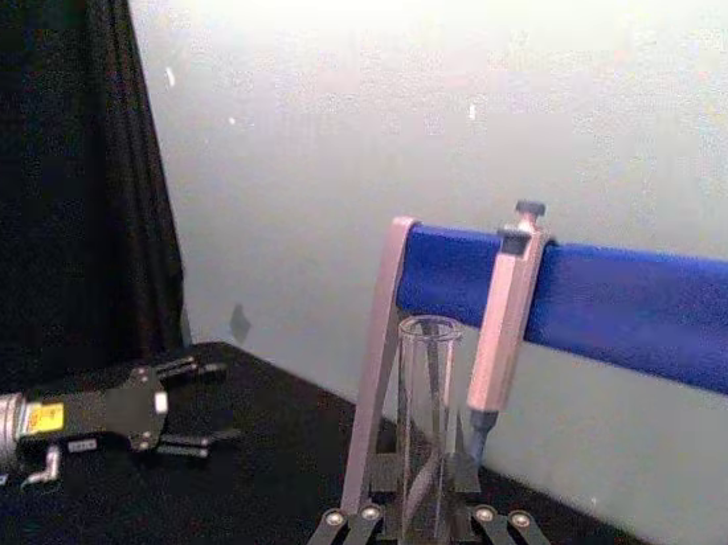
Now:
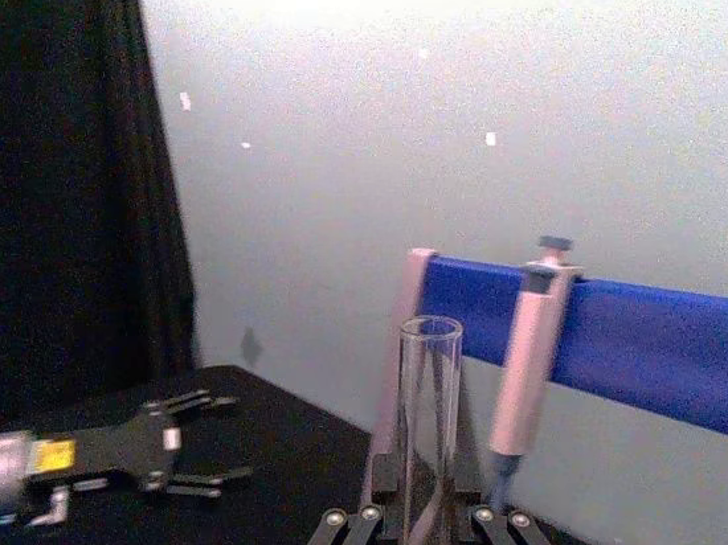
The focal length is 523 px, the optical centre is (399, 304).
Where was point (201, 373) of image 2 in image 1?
[191, 348]
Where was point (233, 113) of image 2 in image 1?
[218, 87]
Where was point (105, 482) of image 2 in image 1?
[95, 442]
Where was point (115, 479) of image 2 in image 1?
[106, 440]
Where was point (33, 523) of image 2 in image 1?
[30, 480]
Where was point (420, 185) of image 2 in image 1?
[403, 158]
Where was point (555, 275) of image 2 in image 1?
[529, 239]
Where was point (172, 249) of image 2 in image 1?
[159, 226]
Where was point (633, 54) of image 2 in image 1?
[608, 25]
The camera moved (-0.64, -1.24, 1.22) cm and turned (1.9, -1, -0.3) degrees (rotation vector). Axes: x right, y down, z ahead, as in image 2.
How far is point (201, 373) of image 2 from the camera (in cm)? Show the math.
Match in image 1: (191, 348)
Lens distortion: small
With the camera's turn undone = (191, 348) rotated by (-1.9, 1, 0.3) degrees = (201, 364)
Parallax in y = 364 - 373 = -9 px, too small to triangulate
Estimated depth: about 89.7 cm
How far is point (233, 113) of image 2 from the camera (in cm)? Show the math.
Match in image 1: (218, 87)
Lens distortion: small
With the camera's turn undone = (218, 87) rotated by (-1.9, 1, 0.3) degrees = (232, 107)
Parallax in y = 107 - 113 = -6 px, too small to triangulate
Estimated depth: about 77.8 cm
